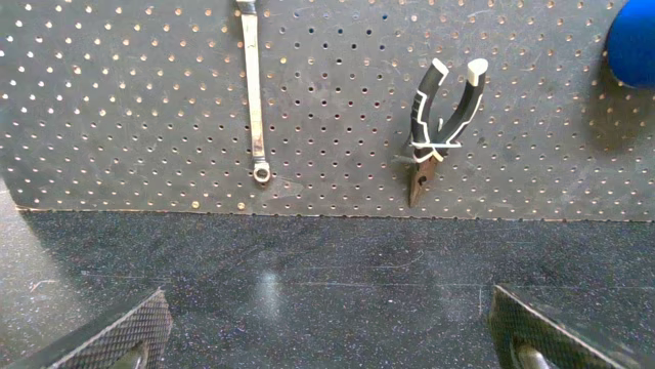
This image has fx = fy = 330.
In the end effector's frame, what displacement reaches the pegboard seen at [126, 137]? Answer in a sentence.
Move 0.218 m to the left, 0.035 m down and 0.245 m forward.

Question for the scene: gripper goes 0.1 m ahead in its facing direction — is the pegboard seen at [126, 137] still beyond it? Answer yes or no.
Yes

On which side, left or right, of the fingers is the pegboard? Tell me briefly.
From what I can see, left.

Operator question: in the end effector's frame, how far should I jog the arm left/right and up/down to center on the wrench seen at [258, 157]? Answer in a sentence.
To center the wrench seen at [258, 157] on the tool axis, the gripper moves 0.082 m to the left and 0.056 m down.

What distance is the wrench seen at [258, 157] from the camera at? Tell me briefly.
Approximately 0.350 m.

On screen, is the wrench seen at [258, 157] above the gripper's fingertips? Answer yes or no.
Yes.

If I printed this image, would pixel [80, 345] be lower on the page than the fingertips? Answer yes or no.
Yes.

